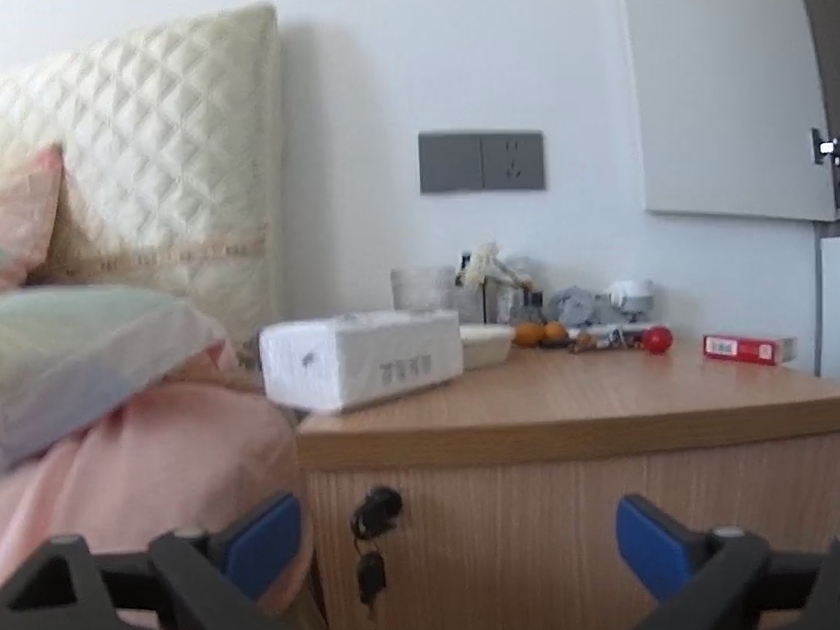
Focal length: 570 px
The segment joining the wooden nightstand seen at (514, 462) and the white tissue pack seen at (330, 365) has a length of 13.2 centimetres.
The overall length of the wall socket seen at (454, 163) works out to 17.1 centimetres.
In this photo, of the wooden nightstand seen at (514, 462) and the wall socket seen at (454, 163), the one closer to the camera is the wooden nightstand.
